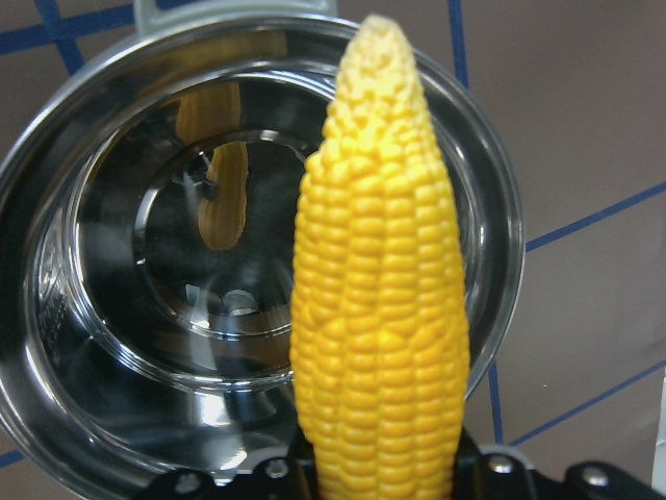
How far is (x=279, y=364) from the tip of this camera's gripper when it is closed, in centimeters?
17.3

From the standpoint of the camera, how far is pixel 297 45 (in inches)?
7.21

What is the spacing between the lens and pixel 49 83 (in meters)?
0.262

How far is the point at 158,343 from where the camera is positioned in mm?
293

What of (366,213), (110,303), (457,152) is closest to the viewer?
(366,213)

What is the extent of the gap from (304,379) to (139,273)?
0.689 ft

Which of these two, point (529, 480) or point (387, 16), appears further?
point (387, 16)

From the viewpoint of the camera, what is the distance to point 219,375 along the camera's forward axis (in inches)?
12.03

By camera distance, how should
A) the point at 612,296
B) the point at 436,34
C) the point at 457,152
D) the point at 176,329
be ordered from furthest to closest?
the point at 612,296 > the point at 436,34 > the point at 176,329 > the point at 457,152

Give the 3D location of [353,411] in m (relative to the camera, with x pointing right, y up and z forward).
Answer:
(0.004, -0.037, 0.109)

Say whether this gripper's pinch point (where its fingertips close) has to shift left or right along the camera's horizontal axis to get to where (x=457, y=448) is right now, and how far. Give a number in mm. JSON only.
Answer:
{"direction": "right", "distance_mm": 19}

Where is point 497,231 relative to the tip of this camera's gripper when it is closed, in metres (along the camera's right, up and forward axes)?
(0.068, 0.067, 0.080)

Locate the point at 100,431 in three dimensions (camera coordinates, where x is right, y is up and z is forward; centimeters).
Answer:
(-11.0, -8.4, 22.2)

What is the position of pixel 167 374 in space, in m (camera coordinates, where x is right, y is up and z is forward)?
(-0.101, -0.074, 0.286)

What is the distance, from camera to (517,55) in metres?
0.355

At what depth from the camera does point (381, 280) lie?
0.101m

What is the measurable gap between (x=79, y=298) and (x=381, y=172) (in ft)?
0.720

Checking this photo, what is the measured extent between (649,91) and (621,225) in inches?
4.85

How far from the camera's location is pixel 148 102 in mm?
181

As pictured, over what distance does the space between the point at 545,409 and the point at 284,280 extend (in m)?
0.358

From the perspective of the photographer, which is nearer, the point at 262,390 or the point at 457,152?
the point at 457,152

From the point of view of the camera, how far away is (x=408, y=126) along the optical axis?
9.9 cm

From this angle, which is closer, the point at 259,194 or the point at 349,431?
the point at 349,431

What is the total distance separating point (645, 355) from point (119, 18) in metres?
0.608

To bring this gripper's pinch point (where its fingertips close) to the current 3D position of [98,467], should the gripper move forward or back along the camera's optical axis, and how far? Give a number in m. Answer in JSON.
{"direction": "forward", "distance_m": 0.054}

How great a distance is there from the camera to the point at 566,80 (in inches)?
14.89

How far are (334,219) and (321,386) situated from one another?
39 mm
